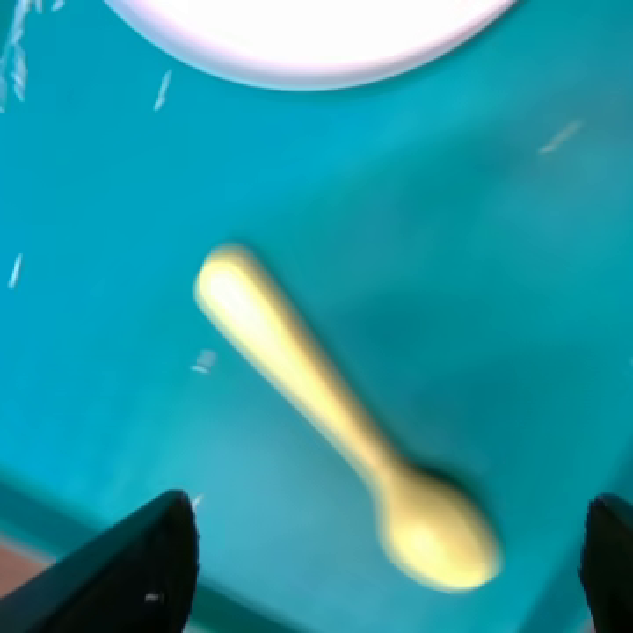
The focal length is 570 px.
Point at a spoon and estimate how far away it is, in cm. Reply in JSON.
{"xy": [333, 422], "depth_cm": 22.5}
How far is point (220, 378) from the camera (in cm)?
22.9
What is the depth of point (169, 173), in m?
0.22
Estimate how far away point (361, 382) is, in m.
0.22
